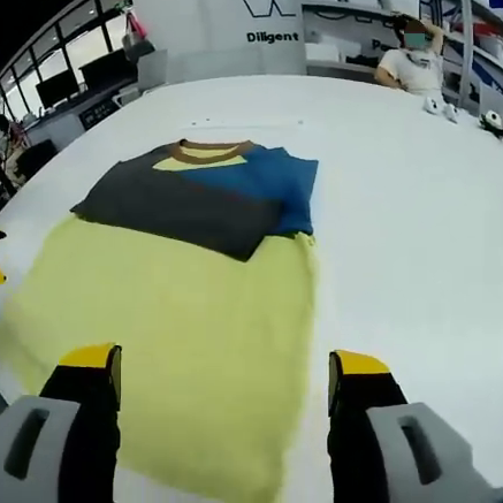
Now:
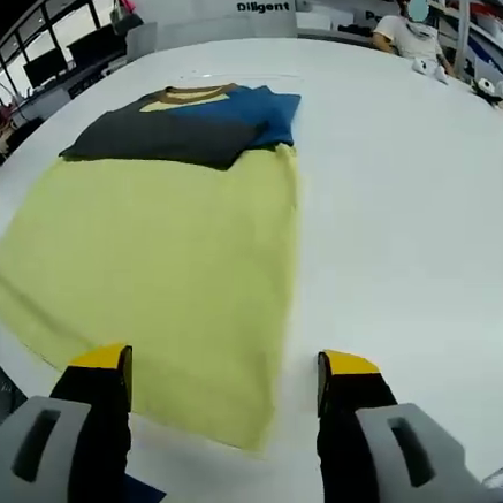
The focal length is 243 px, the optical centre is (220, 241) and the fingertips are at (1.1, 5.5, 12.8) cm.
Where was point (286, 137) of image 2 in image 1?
[305, 225]
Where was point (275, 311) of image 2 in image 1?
[289, 406]
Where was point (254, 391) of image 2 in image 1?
[263, 469]
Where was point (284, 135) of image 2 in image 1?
[304, 222]
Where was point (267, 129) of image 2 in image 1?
[286, 211]
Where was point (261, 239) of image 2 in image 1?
[279, 347]
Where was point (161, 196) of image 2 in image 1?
[180, 287]
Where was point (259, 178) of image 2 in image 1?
[278, 275]
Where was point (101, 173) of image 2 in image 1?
[114, 242]
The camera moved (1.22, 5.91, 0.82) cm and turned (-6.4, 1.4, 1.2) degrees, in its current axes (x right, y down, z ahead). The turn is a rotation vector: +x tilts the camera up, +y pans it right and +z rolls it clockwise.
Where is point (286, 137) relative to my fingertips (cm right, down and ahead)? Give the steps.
Match in image 1: (305, 225)
Lens distortion: too large to triangulate
Depth by eye ~ 22.2 cm
Right of the camera ~ 6.6 cm
Down from the camera ~ -10.4 cm
Offset = (right, down, depth) - fingertips = (6.6, -10.4, 22.2) - (1.1, 5.5, 12.8) = (5.5, -15.9, 9.4) cm
Would closing now pinch that exact spot? no
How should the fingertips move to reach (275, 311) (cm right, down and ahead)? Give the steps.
Match in image 1: (289, 406)
Lens distortion: too large to triangulate
Depth by eye ~ 13.5 cm
Right of the camera ~ 3.2 cm
Down from the camera ~ 4.1 cm
Offset = (right, down, depth) - fingertips = (3.2, 4.1, 13.5) - (1.1, 5.5, 12.8) = (2.1, -1.4, 0.7) cm
Would closing now pinch that exact spot? maybe
